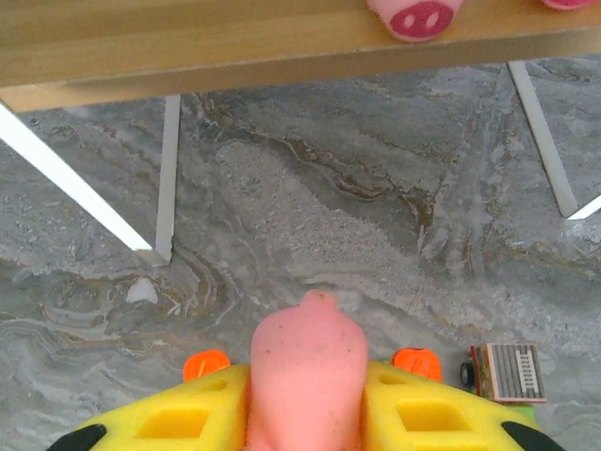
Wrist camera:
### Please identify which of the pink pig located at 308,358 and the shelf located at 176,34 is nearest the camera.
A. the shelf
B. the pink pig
B

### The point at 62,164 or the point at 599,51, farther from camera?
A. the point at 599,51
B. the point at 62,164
B

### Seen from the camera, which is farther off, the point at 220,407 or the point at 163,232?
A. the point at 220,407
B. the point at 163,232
B

